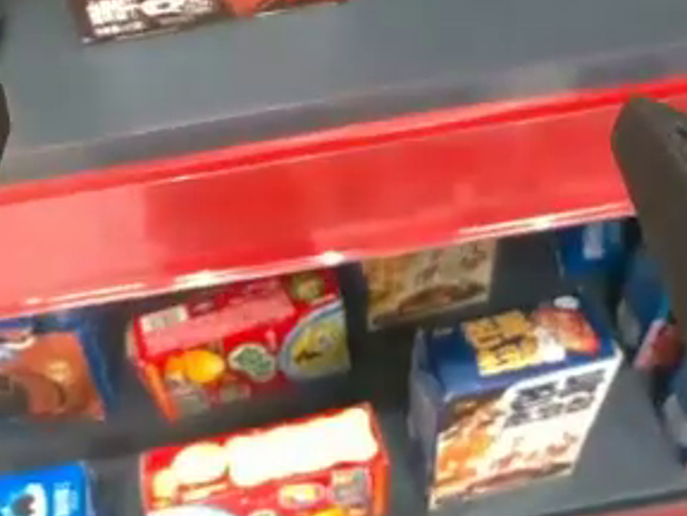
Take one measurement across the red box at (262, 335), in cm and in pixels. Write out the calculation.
Actual size ~ 13.8 cm
Edge pixels: (137, 368), (342, 314)
Size in pixels = sqrt((342 - 137)**2 + (368 - 314)**2) = 212 px
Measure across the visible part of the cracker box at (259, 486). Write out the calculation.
Actual size ~ 13.9 cm
Edge pixels: (145, 511), (388, 459)
Size in pixels = sqrt((388 - 145)**2 + (511 - 459)**2) = 249 px
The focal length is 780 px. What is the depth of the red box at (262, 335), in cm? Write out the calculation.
Depth = focal length * actual size / size in pixels = 780 * 13.8 / 212 = 50.8 cm
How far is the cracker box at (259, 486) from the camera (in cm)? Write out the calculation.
Depth = focal length * actual size / size in pixels = 780 * 13.9 / 249 = 43.5 cm
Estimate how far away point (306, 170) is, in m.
0.209
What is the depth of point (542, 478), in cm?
48.1
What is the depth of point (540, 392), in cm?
40.7
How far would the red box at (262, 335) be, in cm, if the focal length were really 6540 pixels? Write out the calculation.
Depth = focal length * actual size / size in pixels = 6540 * 13.8 / 212 = 425.7 cm
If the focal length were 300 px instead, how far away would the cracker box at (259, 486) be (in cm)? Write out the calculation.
Depth = focal length * actual size / size in pixels = 300 * 13.9 / 249 = 16.7 cm
